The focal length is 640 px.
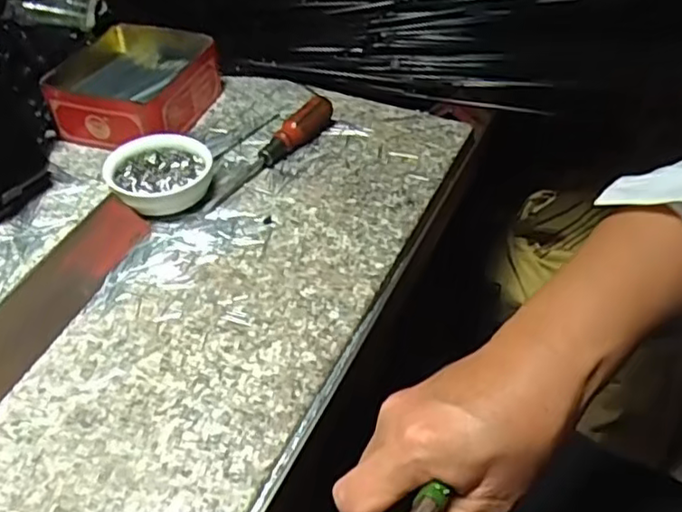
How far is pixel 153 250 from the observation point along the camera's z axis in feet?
1.395

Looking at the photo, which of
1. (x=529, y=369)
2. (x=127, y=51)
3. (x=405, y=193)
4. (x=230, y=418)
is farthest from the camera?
(x=127, y=51)

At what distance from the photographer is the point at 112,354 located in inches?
14.24

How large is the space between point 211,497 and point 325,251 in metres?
0.178

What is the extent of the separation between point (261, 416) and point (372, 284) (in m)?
0.113

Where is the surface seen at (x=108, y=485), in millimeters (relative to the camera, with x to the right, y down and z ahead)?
(-110, 108, 303)

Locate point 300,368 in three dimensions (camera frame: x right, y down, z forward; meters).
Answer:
(-0.022, 0.062, 0.354)

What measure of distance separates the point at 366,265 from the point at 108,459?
189mm

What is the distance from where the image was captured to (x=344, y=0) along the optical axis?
0.630m

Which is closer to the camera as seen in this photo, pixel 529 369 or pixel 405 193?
pixel 529 369

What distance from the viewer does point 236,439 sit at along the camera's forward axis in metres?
0.322

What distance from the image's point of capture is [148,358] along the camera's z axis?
35.9cm

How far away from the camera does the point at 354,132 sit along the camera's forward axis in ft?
1.758

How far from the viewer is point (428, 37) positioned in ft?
1.950

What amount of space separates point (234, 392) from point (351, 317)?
8.2 cm

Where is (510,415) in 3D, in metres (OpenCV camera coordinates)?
(0.071, 0.067, 0.271)

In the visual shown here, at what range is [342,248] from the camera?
42.7 cm

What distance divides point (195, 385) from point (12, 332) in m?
0.108

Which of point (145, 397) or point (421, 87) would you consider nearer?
point (145, 397)

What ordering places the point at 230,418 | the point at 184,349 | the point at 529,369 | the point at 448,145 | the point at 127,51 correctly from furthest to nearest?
the point at 127,51
the point at 448,145
the point at 184,349
the point at 230,418
the point at 529,369

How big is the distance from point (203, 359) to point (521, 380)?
173 millimetres

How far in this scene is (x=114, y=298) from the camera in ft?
1.291

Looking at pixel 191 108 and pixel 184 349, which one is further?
pixel 191 108
